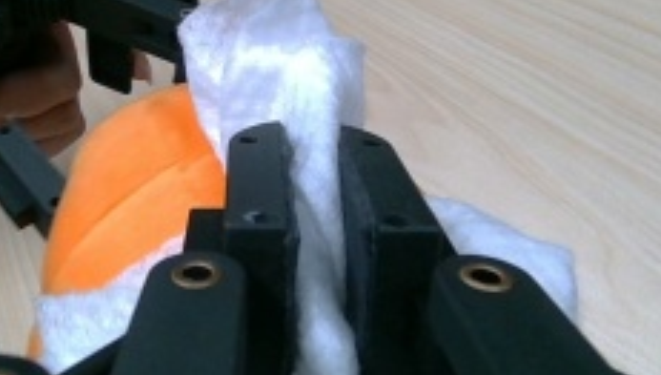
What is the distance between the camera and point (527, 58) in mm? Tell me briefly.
326 mm from the camera.
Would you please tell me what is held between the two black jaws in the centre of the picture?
It is a piece of soft white cloth.
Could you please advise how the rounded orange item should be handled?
Gently, without squeezing it hard.
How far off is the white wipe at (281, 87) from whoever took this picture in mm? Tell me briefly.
The white wipe at (281, 87) sits about 113 mm away.
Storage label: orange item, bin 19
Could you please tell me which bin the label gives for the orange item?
Bin 19
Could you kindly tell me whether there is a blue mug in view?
No, there isn't.
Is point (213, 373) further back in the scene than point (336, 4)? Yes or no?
No.
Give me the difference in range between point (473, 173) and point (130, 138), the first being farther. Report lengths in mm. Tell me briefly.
by 158 mm
